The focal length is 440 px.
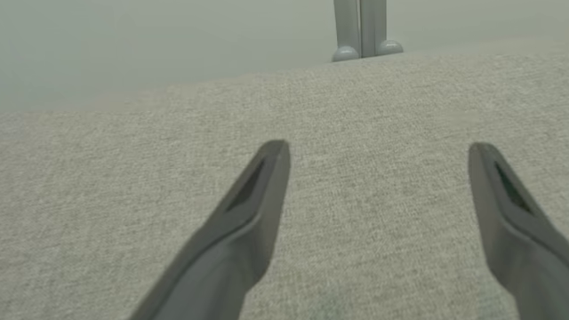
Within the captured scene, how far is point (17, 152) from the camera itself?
242 millimetres

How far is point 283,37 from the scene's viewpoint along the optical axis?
591 millimetres

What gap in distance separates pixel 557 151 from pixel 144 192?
17.7 centimetres

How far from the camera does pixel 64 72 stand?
59.3 centimetres

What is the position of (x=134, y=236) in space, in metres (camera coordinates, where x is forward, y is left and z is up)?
(0.174, 0.054, -0.028)

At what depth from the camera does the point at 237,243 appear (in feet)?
0.263

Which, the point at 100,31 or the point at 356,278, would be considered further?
the point at 100,31

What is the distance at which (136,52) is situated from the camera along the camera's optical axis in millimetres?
585

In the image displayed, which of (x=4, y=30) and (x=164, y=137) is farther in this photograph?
(x=4, y=30)

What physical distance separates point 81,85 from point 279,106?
45.0cm

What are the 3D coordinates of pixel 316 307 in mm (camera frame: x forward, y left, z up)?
(135, -10, -45)

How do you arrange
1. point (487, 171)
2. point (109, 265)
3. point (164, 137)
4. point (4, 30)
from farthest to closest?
point (4, 30)
point (164, 137)
point (109, 265)
point (487, 171)

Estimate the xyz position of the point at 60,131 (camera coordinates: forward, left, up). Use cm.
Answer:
(25.5, 11.8, 1.6)

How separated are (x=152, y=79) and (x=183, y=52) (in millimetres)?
57

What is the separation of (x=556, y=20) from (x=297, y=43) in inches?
16.10

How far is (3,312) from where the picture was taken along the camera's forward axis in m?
0.158

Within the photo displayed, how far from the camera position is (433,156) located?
18.1 cm

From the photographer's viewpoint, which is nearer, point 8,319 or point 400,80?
point 8,319

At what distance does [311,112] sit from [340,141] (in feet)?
0.113

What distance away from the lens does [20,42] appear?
1.855 ft

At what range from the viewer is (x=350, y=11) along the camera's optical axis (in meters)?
0.576

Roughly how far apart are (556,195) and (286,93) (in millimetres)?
159

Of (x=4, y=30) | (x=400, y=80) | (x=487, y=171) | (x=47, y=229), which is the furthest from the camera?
(x=4, y=30)
